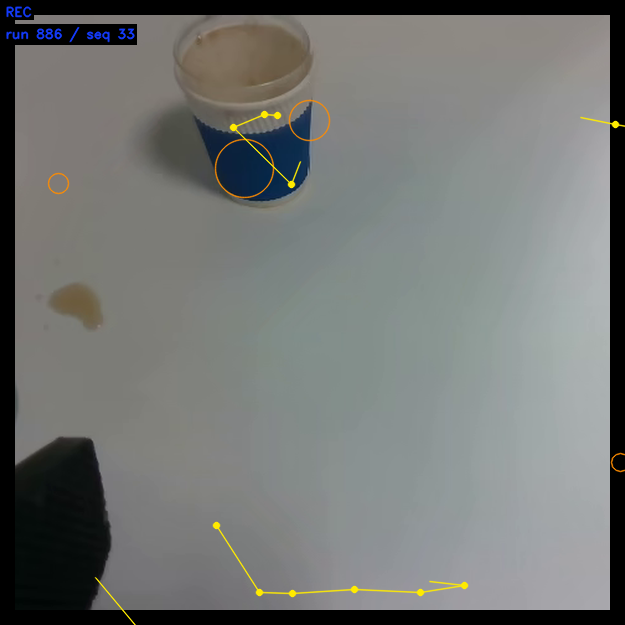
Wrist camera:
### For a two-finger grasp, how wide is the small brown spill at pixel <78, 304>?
0.019 m.

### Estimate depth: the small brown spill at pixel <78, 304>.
0.410 m.

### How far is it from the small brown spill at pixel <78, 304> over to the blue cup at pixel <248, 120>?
0.136 m.

